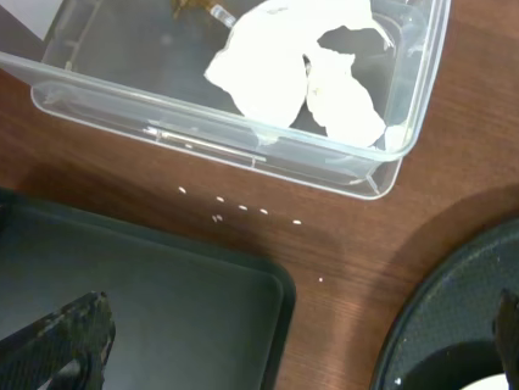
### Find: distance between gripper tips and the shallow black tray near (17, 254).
320 millimetres

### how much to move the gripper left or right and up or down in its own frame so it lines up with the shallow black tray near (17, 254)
left: 232 millimetres, down: 126 millimetres

